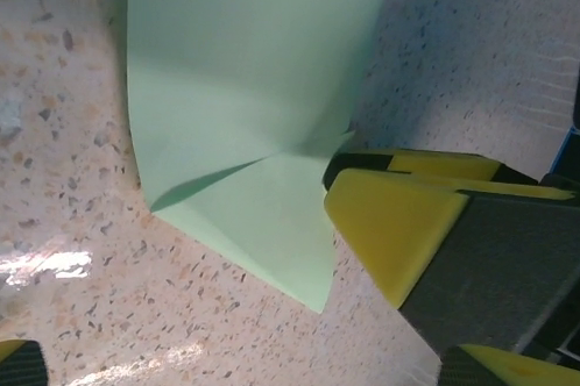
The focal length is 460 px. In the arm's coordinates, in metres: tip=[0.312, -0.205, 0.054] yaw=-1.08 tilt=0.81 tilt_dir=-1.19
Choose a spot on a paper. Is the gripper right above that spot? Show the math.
Paper: at (254, 11)
Going straight down, the gripper lands at: (121, 265)
Offset right in the image ~ 0.048 m
Offset up in the image ~ 0.057 m
Image right, in the arm's axes = (cos(yaw), sin(yaw)) = (cos(-1.08), sin(-1.08)) = (0.471, -0.882)
Image up, in the arm's axes = (-sin(yaw), cos(yaw)) = (0.882, 0.471)
Move = offset right * image right + offset up * image up = 0.048 * (0.471, -0.882) + 0.057 * (0.882, 0.471) = (0.073, -0.015) m
Target = tip + move = (0.312, -0.205) + (0.073, -0.015) = (0.385, -0.220) m
Distance to move = sqrt(0.073**2 + (-0.015)**2) = 0.075 m
Lined up (within 0.02 m)? 0.075 >= 0.02, so no
